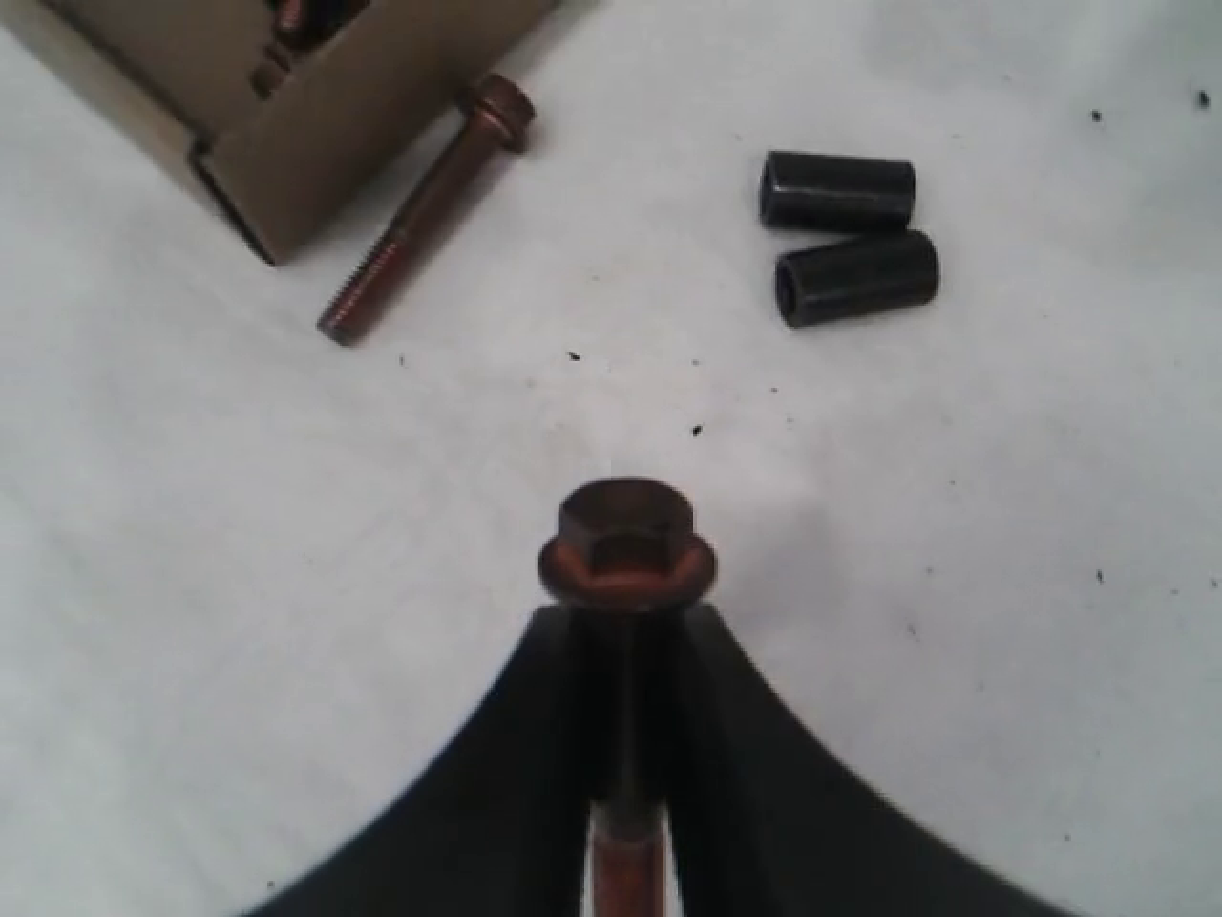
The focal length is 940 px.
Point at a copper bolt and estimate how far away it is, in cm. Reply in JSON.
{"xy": [499, 109], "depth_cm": 22.2}
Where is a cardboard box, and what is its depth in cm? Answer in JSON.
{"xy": [277, 161], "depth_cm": 19.6}
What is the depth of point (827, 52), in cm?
24.8
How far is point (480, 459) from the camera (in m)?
0.215
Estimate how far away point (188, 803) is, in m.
0.193
